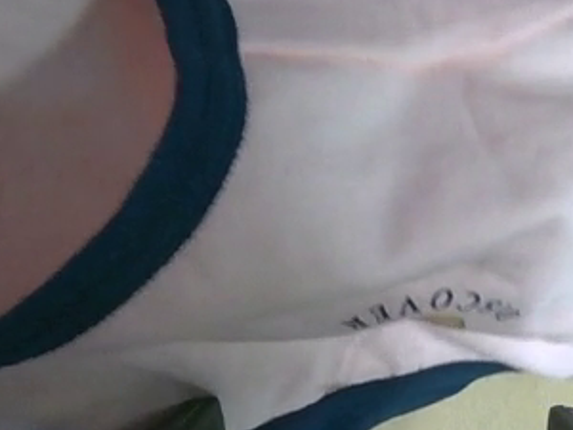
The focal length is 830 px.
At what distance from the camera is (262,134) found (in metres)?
0.133

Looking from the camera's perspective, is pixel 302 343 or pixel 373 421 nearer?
pixel 302 343

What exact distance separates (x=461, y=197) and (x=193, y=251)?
0.054 meters

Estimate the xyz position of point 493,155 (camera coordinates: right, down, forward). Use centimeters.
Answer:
(4.1, -1.2, 15.9)

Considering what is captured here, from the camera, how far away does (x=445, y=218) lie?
6.19 inches

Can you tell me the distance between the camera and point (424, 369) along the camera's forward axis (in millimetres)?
175

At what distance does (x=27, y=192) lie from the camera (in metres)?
0.117

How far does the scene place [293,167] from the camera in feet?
0.455

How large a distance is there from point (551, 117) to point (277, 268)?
0.066 m

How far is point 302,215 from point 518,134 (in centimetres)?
5.0

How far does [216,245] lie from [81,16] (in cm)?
4.1

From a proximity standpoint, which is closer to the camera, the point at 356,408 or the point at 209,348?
the point at 209,348

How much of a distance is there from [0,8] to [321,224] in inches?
2.39

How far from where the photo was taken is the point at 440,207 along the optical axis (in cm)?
15.6

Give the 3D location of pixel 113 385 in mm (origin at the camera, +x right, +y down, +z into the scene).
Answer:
(-28, 28, 139)

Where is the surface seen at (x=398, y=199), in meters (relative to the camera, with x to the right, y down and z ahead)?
(0.021, -0.003, 0.151)

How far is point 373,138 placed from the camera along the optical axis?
0.479ft

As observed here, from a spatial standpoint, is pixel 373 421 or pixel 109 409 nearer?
pixel 109 409

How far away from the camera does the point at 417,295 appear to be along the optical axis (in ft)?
0.526

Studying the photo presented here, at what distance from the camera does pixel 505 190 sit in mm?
162

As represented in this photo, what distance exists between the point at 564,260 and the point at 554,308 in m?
0.012
